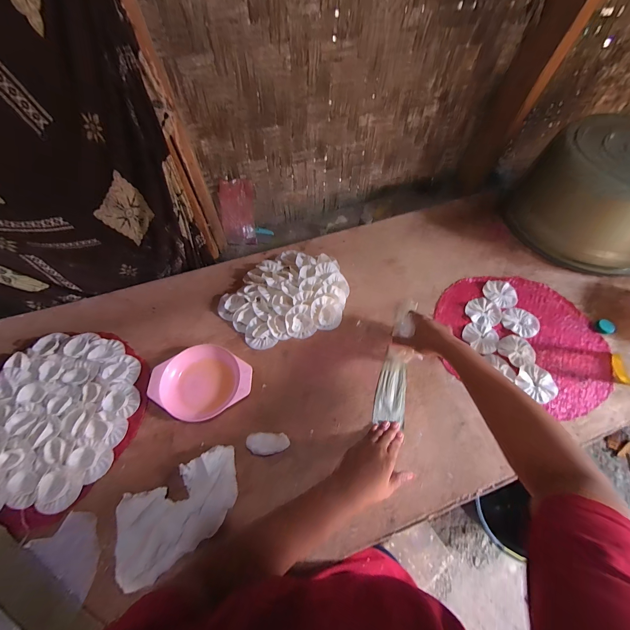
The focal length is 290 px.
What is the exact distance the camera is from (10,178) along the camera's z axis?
1.587 ft

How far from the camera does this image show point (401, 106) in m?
0.737

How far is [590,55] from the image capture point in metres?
0.768

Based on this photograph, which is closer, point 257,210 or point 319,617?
point 319,617

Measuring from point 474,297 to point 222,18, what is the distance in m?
0.738

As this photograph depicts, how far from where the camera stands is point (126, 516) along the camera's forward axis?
43.1 centimetres

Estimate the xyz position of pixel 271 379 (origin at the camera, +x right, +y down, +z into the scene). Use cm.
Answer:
(-8.8, 13.2, 58.7)

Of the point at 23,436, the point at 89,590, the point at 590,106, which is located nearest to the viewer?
the point at 89,590

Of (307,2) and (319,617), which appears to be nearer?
(319,617)

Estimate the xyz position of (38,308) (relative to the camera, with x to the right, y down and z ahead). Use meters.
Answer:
(-0.639, -0.015, 0.661)

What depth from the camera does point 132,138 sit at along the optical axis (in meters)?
0.464

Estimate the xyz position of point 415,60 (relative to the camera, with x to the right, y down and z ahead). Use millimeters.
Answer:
(230, -581, 656)

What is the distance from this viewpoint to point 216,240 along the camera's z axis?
2.620 ft

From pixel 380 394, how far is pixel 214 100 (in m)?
0.690

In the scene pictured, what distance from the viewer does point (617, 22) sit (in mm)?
713

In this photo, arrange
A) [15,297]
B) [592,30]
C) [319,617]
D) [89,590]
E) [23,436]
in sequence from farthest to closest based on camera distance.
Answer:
[592,30]
[15,297]
[23,436]
[89,590]
[319,617]

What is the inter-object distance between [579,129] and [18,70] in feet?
3.500

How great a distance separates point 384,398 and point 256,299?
0.346 m

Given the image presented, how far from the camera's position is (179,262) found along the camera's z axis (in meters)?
0.699

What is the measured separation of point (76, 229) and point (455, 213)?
0.917 m

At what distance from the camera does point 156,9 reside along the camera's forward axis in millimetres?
457

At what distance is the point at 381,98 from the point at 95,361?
0.880 meters

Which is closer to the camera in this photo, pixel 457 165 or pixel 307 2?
pixel 307 2
